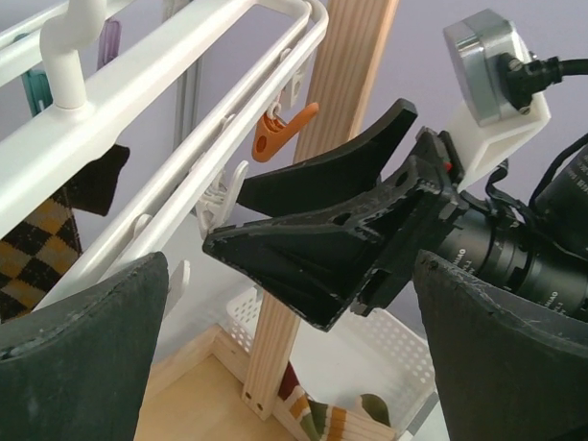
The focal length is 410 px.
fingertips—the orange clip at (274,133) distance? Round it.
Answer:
Around 11 centimeters to the orange clip at (274,133).
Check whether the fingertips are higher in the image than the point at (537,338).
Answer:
Yes.
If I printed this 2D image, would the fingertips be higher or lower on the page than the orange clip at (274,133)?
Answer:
The fingertips are lower in the 2D image.
